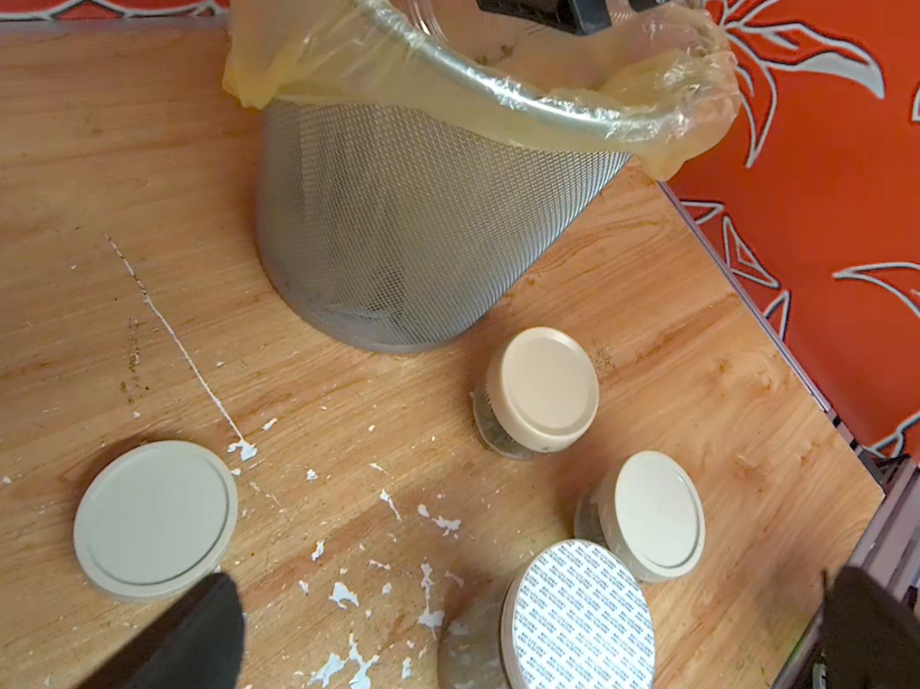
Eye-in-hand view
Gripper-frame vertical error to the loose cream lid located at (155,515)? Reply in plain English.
The up/down offset of the loose cream lid located at (155,515) from the tool axis, in the gripper frame, is 182 mm down.

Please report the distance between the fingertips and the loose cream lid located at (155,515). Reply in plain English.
Straight-line range from the fingertips to the loose cream lid located at (155,515): 330 mm.

